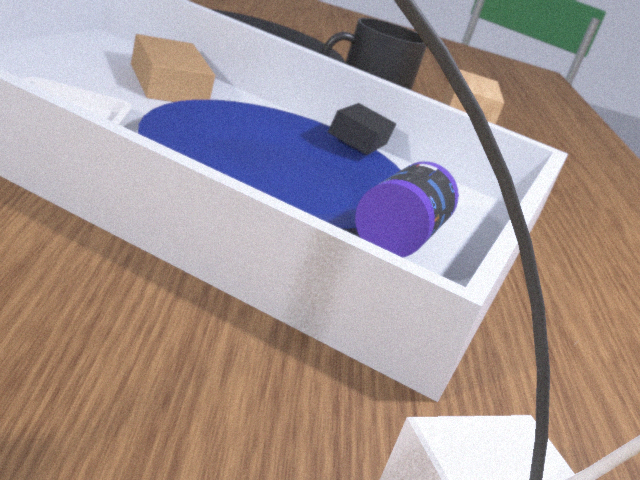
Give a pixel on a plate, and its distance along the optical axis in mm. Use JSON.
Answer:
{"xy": [272, 153], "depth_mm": 745}

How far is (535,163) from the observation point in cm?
79.0

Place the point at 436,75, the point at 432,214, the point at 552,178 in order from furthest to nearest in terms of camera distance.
the point at 436,75 > the point at 552,178 > the point at 432,214

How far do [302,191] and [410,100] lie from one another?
20.9cm

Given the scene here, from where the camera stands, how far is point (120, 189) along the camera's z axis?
0.53 m

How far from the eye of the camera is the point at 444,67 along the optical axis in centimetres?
27.7

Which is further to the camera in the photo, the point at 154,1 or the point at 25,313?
the point at 154,1

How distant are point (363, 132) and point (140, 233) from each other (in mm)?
295

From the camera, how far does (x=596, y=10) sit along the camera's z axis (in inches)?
95.53

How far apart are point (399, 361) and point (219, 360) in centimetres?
11.4

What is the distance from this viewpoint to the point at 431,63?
1342mm

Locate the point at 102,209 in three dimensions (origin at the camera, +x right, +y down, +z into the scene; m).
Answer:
(-0.156, -0.022, 0.541)

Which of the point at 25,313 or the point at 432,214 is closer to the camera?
the point at 25,313

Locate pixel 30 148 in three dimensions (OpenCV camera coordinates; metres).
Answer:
(-0.211, -0.067, 0.551)

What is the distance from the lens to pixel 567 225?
2.690 feet

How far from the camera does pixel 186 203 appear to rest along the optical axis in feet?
1.67

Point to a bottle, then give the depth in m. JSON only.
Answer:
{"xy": [407, 208], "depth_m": 0.548}

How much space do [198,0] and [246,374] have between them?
3.147 feet

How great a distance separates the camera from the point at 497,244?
1.738 ft
